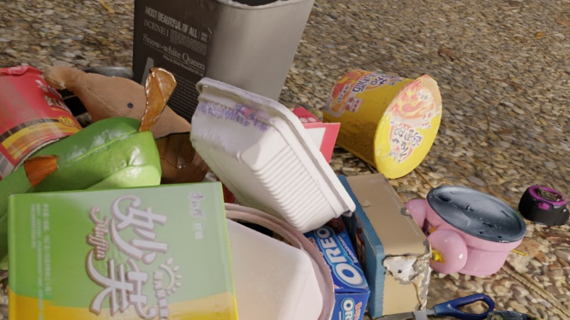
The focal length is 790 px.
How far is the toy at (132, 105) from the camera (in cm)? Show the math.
Endpoints: (62, 66), (198, 181)
Actual size ≈ 19.5 cm
Size in the image = √((198 - 62)² + (181 - 66)²) = 178 px
Distance = focal length · actual size / size in the image = 790 · 19.5 / 178 = 86.5 cm
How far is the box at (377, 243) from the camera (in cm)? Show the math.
Endpoints: (371, 173), (407, 312)
Actual size ≈ 15.1 cm
Size in the image = √((407 - 371)² + (312 - 173)²) = 144 px
Distance = focal length · actual size / size in the image = 790 · 15.1 / 144 = 82.8 cm
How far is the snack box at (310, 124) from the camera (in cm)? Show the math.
Endpoints: (310, 111), (227, 202)
Actual size ≈ 14.4 cm
Size in the image = √((310 - 227)² + (202 - 111)²) = 123 px
Distance = focal length · actual size / size in the image = 790 · 14.4 / 123 = 92.5 cm
